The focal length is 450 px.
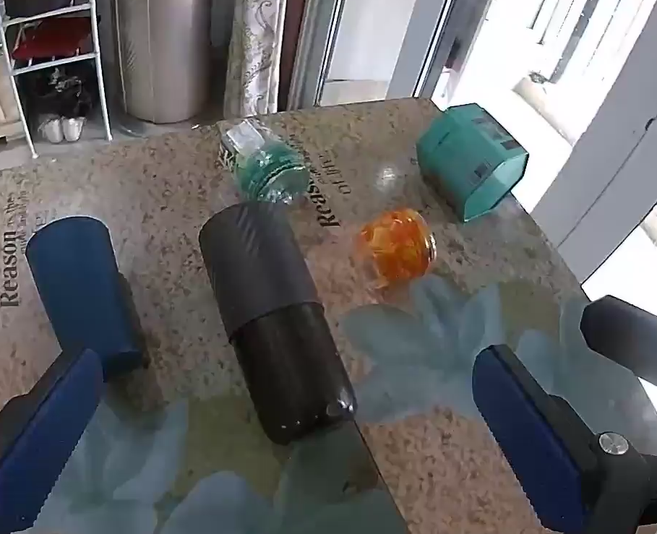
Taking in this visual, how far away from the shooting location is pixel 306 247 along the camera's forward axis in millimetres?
418

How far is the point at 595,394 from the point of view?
0.389 meters

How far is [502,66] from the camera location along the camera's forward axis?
2.100m

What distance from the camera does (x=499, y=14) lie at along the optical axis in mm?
1806

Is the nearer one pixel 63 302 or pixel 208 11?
pixel 63 302

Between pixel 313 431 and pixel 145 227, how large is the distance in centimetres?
24.5

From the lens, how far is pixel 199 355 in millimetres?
336

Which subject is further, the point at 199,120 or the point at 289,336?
the point at 199,120

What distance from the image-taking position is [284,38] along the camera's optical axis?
1.371 meters

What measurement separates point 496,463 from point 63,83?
1556 mm

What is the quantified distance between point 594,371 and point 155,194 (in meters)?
0.495

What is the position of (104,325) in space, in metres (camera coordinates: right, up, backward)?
(-0.151, -0.043, -0.274)

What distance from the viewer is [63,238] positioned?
284mm

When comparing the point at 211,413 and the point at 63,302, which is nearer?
the point at 63,302

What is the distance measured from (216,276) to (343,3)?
1.355 metres

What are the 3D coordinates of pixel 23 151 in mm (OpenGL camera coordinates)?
(-1104, 398, -1294)

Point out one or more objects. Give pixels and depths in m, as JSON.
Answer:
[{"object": "speckled table", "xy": [448, 499], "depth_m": 0.308}, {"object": "orange jar", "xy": [397, 246], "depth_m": 0.367}, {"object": "teal box", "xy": [470, 160], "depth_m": 0.422}, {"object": "dark blue cup", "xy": [83, 293], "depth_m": 0.276}, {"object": "black cylindrical flask", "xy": [275, 326], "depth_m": 0.290}]

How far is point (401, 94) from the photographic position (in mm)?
1056
